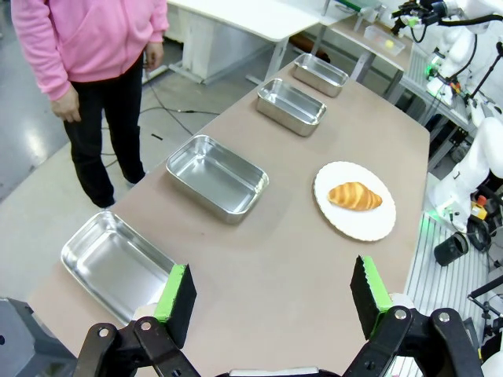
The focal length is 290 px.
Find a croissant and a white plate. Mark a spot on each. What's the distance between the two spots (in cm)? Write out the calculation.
Croissant: at (351, 195), depth ≈ 61.1 cm
White plate: at (365, 225), depth ≈ 61.3 cm
Offset in the image plane ≈ 7.8 cm
Depth offset = 61.3 - 61.1 = 0.2 cm
Distance = √(offset in the image plane² + depth offset²) = √(7.8² + 0.2²) = 7.8 cm
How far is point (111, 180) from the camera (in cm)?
149.4
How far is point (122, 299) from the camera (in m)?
0.416
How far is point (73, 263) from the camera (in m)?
0.407
